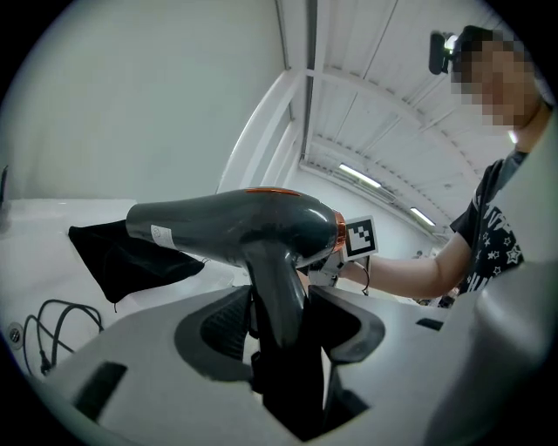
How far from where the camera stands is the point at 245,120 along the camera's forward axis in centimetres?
102.3

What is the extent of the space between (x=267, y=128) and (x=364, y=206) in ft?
13.38

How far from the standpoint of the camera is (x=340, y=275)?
22.5 centimetres

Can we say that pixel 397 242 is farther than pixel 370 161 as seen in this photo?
Yes

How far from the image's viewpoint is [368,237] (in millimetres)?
190

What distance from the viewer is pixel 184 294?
0.22 metres

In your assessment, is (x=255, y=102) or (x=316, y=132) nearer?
(x=255, y=102)

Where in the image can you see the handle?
(276,287)

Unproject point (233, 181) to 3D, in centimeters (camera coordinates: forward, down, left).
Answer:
(116.1, -37.7, 41.9)

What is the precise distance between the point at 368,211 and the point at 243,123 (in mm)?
4386

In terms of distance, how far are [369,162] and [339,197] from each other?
1.59 m

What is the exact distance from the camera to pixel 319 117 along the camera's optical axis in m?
2.09

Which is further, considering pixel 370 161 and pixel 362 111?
pixel 370 161

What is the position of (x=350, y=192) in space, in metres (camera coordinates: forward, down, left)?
(3.961, -0.991, -2.372)

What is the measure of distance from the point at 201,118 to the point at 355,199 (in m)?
4.48

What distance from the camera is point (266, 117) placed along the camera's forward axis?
1085 mm

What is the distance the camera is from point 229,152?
3.487 feet

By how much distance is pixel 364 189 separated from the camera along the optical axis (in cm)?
361.7
